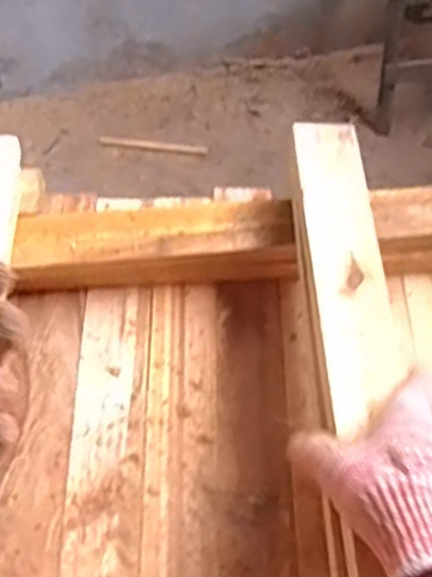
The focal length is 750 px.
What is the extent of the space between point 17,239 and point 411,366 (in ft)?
1.044

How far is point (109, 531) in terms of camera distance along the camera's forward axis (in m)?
0.495

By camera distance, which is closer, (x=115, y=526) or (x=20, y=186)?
(x=115, y=526)

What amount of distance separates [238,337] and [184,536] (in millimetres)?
167

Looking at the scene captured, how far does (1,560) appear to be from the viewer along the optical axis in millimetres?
483

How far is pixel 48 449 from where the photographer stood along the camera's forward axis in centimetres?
53.2

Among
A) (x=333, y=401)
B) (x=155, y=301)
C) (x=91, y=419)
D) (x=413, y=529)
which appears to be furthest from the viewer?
(x=155, y=301)

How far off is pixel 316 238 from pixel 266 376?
0.112 metres

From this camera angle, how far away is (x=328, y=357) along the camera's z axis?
490 millimetres

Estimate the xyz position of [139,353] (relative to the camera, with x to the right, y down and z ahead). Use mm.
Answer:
(-59, 51, 580)

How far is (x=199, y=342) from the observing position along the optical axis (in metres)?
0.589

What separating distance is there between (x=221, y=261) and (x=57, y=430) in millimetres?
181

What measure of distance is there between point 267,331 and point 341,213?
10.9cm

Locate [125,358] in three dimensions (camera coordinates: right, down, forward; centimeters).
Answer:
(-6.9, 5.5, 57.7)

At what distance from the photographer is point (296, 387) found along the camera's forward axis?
56.9 centimetres

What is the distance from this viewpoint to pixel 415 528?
0.359 meters

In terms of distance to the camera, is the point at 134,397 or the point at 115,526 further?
the point at 134,397

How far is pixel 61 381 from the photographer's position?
56.4 centimetres

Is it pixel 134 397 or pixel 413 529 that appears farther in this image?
pixel 134 397

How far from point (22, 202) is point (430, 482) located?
15.68 inches

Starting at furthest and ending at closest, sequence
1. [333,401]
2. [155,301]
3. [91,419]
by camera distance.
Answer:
1. [155,301]
2. [91,419]
3. [333,401]

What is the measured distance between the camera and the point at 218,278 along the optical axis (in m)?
0.611

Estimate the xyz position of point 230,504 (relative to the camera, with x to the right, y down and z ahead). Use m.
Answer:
(0.011, 0.150, 0.508)
